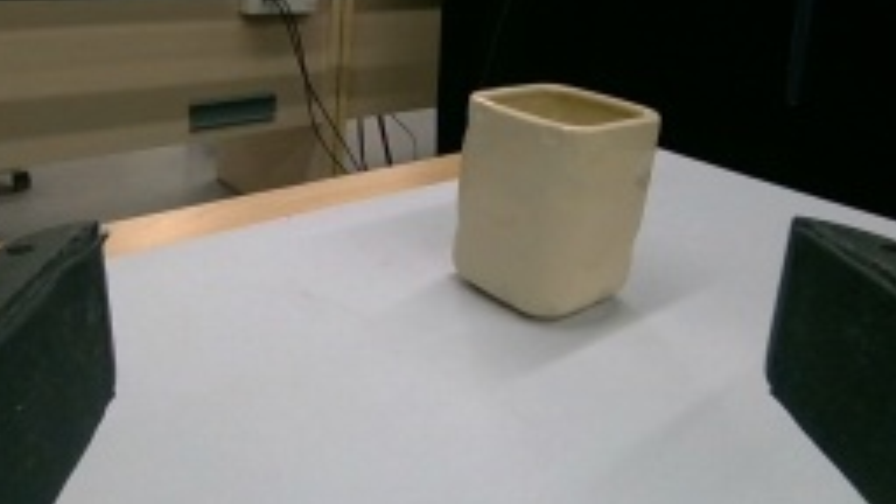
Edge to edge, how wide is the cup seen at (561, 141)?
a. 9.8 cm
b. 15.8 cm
a
